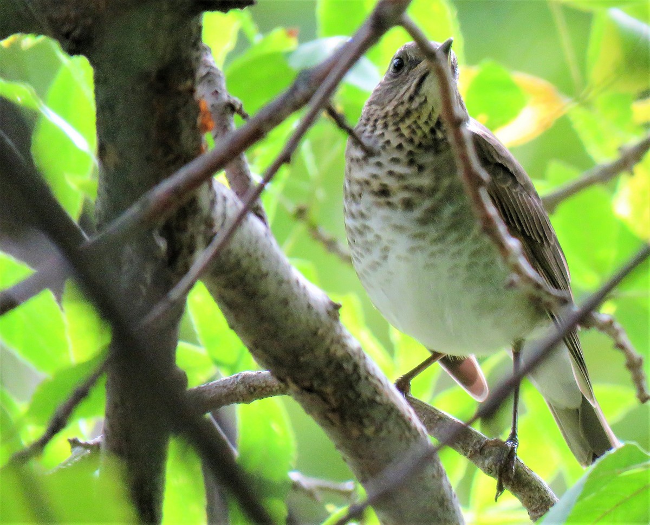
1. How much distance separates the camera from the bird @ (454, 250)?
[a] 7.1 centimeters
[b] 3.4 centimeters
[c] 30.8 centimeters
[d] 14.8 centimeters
[c] 30.8 centimeters
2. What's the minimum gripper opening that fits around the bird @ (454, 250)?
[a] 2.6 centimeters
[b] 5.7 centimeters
[b] 5.7 centimeters
